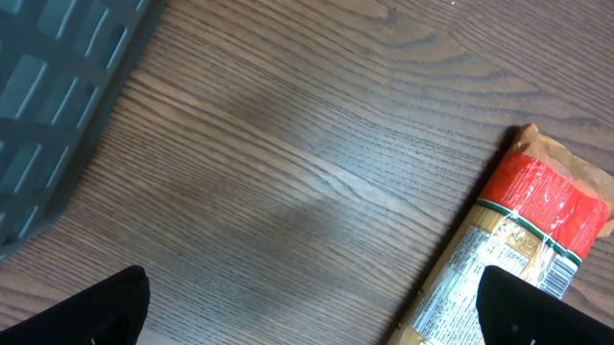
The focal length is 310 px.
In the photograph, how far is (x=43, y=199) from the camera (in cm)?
16.9

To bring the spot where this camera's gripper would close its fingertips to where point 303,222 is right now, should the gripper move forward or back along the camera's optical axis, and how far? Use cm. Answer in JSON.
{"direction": "forward", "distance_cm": 12.8}

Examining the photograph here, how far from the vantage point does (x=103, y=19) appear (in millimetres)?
146

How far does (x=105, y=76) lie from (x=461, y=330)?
0.264 meters

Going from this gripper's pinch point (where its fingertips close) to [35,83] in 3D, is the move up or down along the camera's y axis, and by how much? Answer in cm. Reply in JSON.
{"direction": "up", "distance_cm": 7.0}

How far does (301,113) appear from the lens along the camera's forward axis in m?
0.224

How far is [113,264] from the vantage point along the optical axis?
0.214m

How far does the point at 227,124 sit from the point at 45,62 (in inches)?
4.26

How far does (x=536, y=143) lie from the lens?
0.211 m

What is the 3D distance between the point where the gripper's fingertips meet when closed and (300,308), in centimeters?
14.3

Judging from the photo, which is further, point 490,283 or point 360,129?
point 360,129

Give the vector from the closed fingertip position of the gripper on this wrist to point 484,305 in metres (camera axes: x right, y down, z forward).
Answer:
(0.050, 0.003, -0.009)

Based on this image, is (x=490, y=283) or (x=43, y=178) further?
(x=43, y=178)

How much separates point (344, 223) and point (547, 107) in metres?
0.180

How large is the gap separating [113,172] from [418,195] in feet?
0.713

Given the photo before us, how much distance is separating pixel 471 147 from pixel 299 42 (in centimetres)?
14.9

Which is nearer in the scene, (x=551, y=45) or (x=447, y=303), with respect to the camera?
(x=447, y=303)

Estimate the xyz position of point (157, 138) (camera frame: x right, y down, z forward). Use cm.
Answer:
(-10.5, -2.4, 21.6)

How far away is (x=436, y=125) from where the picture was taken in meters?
0.231

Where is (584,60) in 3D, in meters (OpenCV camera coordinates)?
(0.214, -0.087, 0.239)

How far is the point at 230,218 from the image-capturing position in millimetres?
220

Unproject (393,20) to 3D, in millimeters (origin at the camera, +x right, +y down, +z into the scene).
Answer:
(63, -113, 229)

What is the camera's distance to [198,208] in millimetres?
218

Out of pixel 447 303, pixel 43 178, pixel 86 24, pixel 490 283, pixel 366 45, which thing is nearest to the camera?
pixel 490 283

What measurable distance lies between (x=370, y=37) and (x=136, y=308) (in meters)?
0.218

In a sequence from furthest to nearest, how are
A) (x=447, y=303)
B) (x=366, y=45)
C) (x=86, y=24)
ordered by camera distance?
(x=366, y=45) → (x=447, y=303) → (x=86, y=24)

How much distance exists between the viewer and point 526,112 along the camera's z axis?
23.6 cm
